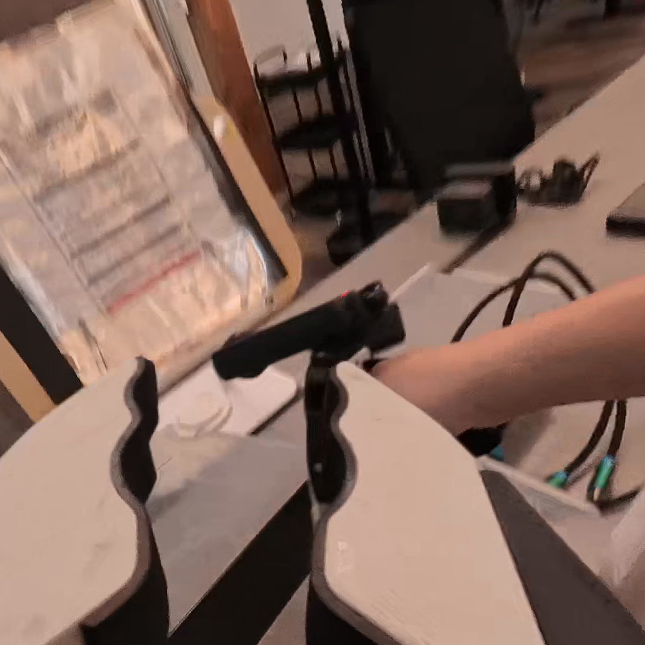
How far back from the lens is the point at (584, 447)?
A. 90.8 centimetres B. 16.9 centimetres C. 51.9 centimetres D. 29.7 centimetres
C
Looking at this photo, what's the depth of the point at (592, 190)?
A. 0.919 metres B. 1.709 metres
A
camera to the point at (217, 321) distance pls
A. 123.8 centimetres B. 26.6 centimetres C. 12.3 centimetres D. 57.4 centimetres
D
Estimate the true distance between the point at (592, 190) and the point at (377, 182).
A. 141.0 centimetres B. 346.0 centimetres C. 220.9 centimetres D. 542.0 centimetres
C
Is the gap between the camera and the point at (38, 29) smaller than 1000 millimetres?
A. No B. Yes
B
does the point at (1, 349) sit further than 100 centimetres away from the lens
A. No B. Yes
A
